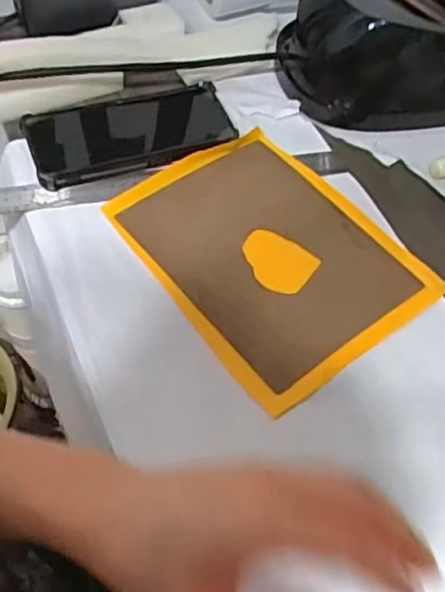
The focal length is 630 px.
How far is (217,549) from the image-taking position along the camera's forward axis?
249 millimetres

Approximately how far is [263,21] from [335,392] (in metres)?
0.411

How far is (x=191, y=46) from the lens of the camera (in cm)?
59.6

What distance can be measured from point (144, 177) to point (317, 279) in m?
0.164

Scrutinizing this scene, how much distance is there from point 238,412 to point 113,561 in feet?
0.492

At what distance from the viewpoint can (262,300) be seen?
0.450 meters

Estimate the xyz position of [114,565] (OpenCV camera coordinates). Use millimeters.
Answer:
(-47, 117, 266)

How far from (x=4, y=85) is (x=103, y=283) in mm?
214

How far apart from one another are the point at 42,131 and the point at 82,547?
0.599m

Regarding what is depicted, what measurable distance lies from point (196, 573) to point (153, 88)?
1.487 feet

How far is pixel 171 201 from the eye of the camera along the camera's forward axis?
50.0 centimetres

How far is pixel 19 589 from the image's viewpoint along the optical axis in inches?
16.84

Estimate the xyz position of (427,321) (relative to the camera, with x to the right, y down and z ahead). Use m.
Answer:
(0.147, 0.018, 0.443)

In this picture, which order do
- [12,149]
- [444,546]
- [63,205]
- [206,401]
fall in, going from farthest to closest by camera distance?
[12,149] → [63,205] → [206,401] → [444,546]

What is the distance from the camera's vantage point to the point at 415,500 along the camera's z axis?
370mm

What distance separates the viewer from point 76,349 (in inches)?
17.19

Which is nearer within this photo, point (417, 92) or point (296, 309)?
point (296, 309)

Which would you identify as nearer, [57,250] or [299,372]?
[299,372]

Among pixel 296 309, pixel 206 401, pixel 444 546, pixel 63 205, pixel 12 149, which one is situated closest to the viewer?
pixel 444 546

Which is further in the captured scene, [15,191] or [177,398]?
[15,191]

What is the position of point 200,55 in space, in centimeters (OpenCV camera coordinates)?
(-1.9, -21.1, 57.1)

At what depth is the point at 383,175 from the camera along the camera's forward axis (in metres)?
0.540

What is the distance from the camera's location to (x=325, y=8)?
55.0 centimetres
